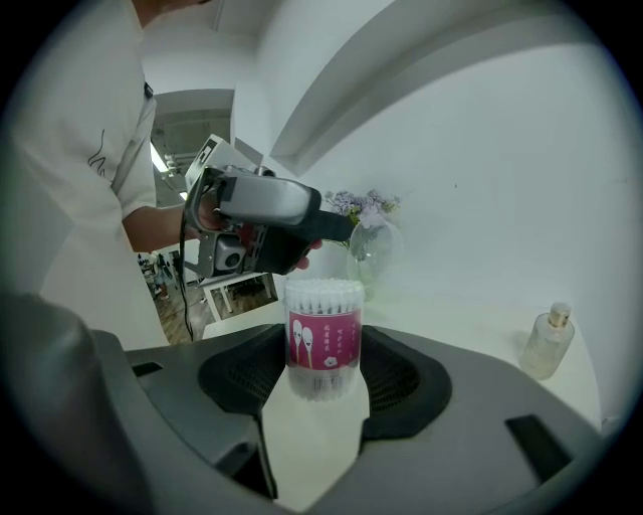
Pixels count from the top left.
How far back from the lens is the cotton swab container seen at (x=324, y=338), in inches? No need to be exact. 3 in
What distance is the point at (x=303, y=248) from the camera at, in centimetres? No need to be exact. 16 cm
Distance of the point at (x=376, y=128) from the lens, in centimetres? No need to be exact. 39 cm
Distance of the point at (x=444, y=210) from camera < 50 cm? yes
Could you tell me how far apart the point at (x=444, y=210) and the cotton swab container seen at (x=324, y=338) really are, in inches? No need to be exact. 16 in
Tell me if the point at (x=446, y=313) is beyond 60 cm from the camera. no
